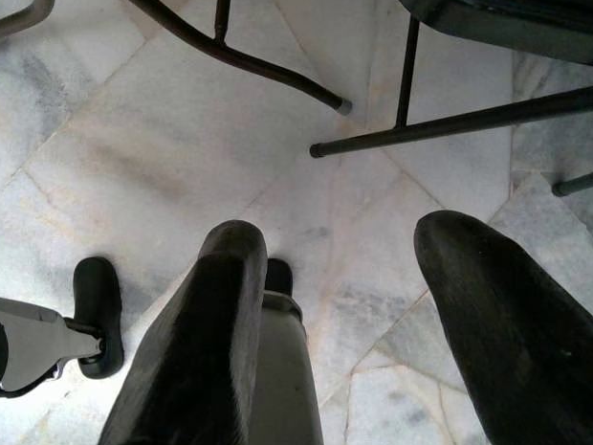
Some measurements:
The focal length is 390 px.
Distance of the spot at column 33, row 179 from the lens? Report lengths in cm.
63.4 cm

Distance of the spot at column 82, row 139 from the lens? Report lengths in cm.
63.6 cm

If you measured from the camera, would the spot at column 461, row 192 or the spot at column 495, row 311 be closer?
the spot at column 495, row 311

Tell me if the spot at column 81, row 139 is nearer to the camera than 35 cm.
no

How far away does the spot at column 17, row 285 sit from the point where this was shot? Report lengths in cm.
63.1 cm

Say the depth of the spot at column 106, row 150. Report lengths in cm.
63.6 cm

